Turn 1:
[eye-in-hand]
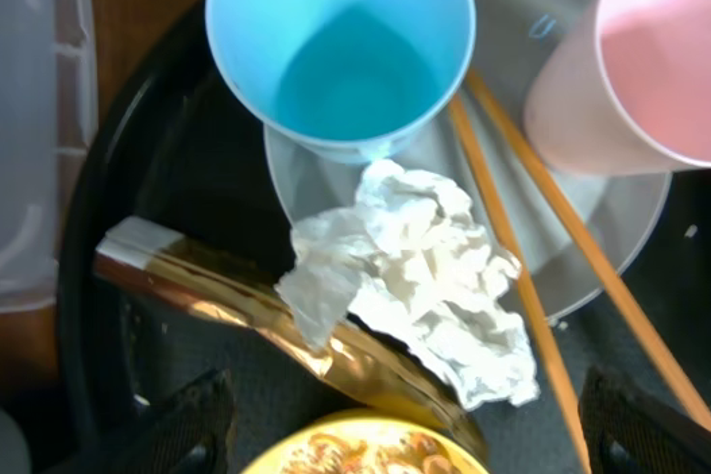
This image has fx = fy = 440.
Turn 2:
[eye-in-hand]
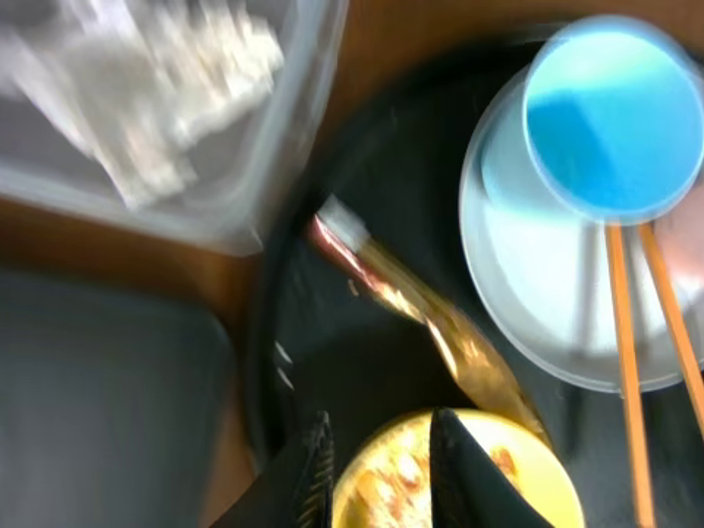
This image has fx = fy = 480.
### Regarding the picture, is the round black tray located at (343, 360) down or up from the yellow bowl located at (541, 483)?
up

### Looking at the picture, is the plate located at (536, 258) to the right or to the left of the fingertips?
right

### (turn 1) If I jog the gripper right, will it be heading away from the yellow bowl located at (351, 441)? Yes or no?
yes

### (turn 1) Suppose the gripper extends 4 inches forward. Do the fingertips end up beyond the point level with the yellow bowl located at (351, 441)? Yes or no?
yes

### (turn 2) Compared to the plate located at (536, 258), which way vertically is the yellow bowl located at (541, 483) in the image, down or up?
down

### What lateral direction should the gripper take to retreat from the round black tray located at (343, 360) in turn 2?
right

